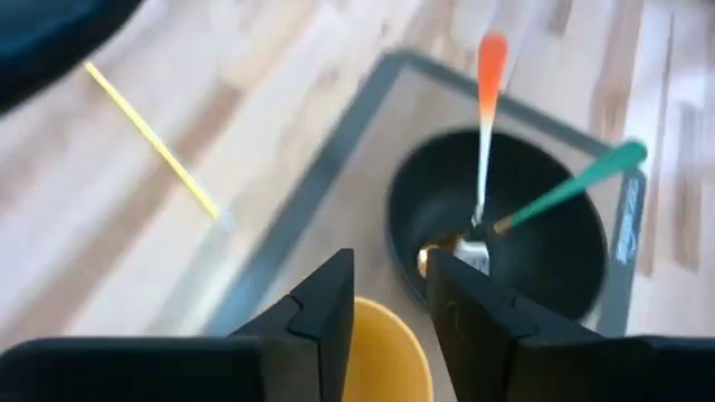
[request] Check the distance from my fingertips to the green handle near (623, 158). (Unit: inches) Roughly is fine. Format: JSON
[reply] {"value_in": 8}
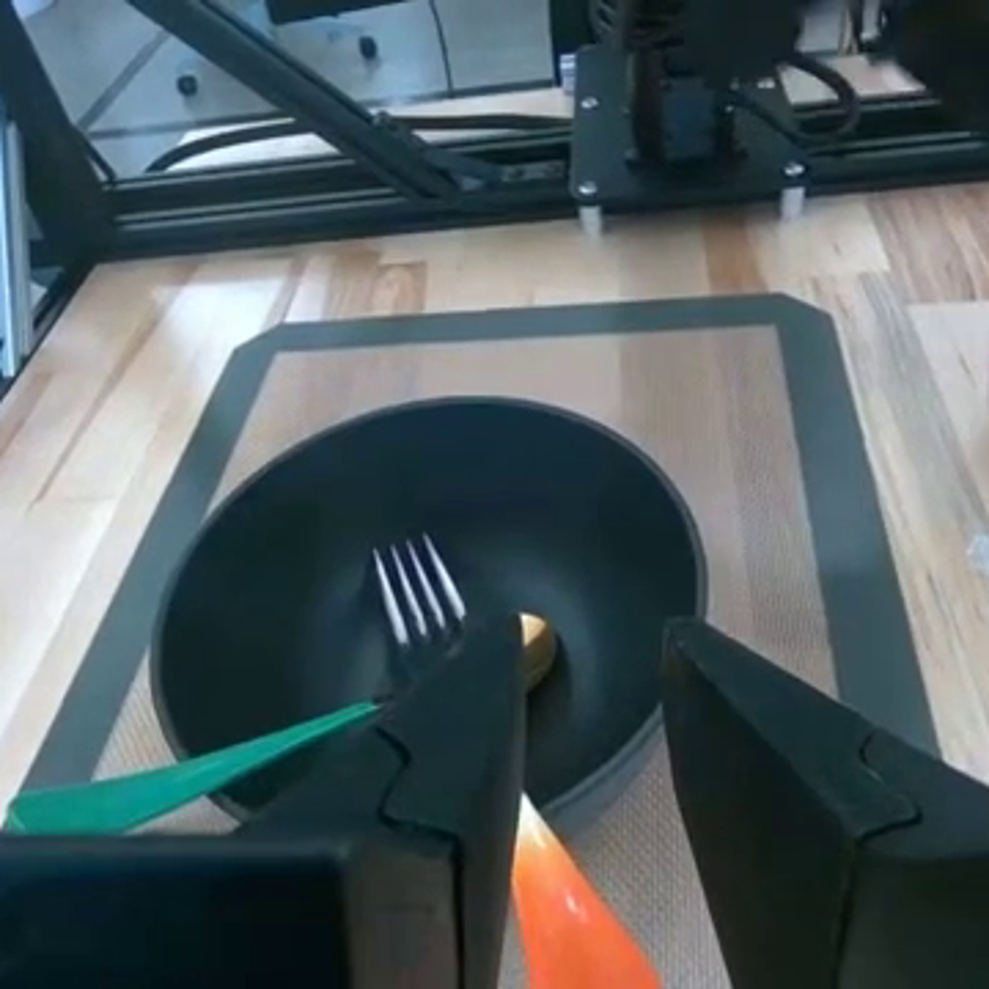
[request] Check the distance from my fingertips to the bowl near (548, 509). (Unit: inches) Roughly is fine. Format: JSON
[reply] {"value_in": 7}
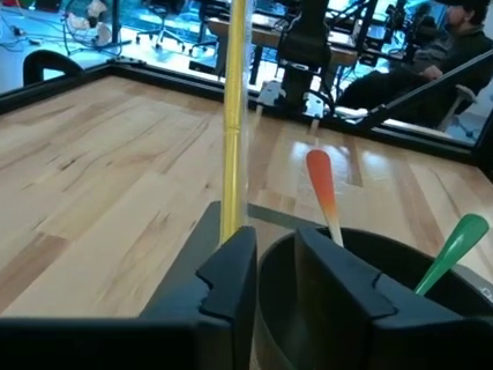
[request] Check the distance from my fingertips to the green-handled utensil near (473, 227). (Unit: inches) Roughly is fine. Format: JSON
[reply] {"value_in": 8}
